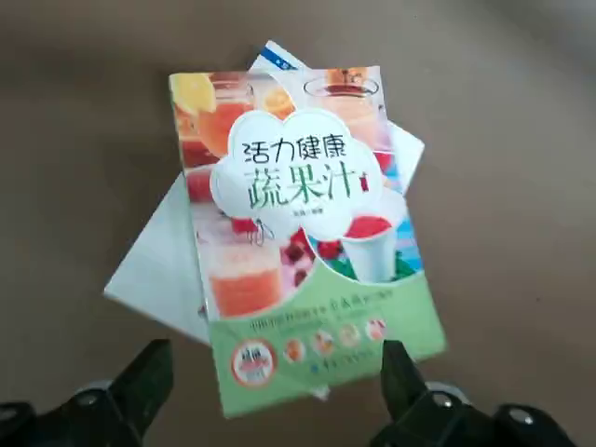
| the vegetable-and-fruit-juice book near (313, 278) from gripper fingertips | 4.6 inches |
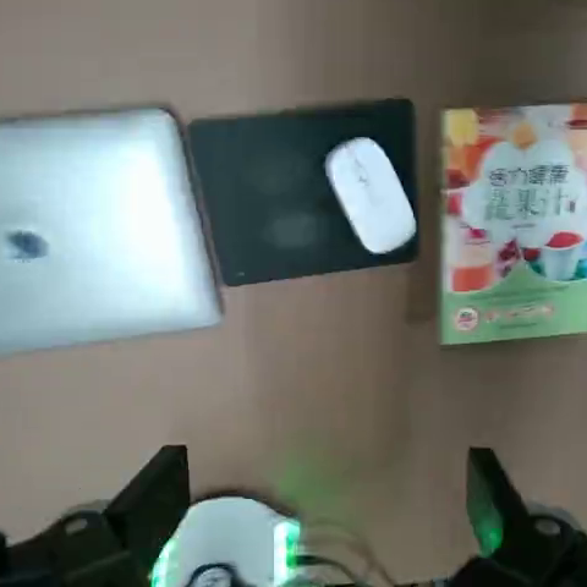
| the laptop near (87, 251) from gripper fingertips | 15.3 inches |
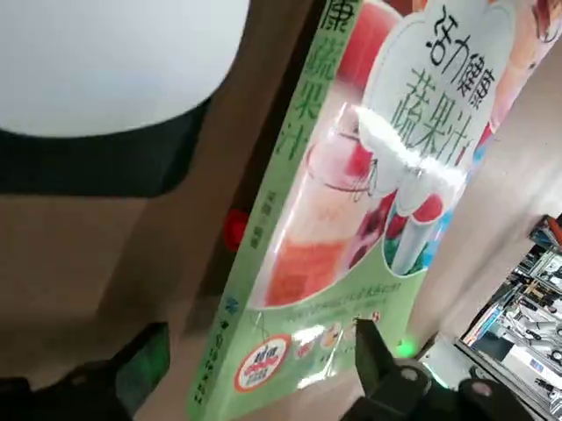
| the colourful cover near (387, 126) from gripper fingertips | 4.0 inches |
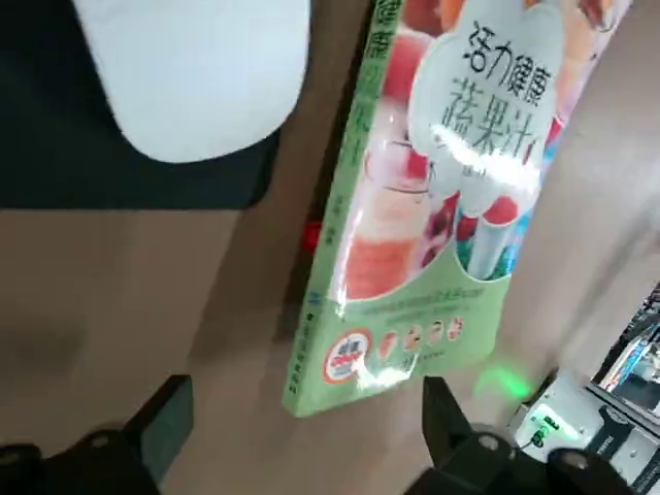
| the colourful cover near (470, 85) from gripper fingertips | 5.8 inches |
